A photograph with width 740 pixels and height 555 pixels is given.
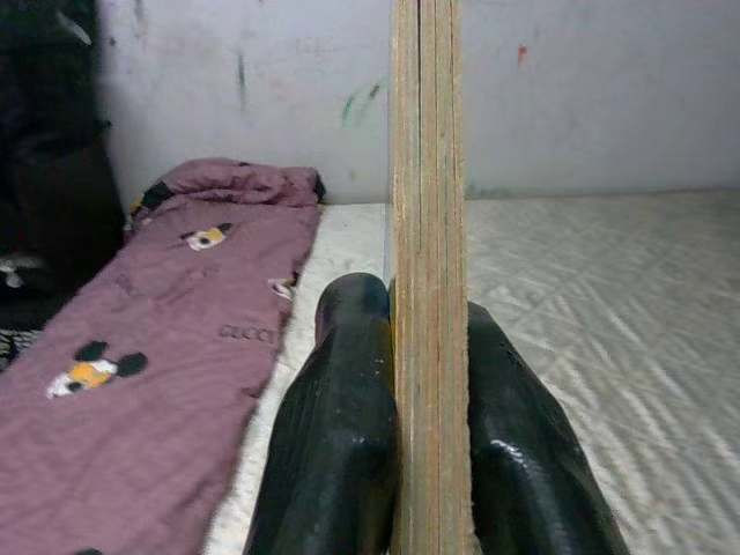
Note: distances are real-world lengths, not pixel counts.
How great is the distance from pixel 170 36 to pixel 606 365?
123.5cm

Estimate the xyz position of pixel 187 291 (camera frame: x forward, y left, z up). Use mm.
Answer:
(904, 356, -31)

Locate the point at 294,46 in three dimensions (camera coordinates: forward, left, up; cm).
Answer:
(120.3, 20.2, 58.8)

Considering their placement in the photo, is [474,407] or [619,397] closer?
[474,407]

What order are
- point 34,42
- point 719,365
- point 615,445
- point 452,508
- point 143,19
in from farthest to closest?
point 143,19 → point 34,42 → point 719,365 → point 615,445 → point 452,508

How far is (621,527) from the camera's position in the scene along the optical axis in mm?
482

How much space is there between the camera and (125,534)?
475 mm

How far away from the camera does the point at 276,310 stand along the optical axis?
32.36 inches

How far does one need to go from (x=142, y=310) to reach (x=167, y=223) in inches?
15.84

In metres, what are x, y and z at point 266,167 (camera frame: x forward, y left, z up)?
(1.289, 0.292, 0.299)

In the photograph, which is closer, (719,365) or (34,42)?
(719,365)

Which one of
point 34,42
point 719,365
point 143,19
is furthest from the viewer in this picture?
point 143,19

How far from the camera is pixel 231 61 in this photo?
121.5 centimetres

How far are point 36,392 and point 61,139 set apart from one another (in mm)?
580

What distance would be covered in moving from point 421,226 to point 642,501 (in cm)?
57.7

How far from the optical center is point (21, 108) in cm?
90.4

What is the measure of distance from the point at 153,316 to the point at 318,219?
524mm

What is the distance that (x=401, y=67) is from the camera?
0.080 meters

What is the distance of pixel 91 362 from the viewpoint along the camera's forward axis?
74.4cm

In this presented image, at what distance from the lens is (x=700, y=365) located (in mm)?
698

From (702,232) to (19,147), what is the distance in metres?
1.501

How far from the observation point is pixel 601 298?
0.865 m

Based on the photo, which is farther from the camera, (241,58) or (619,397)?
(241,58)
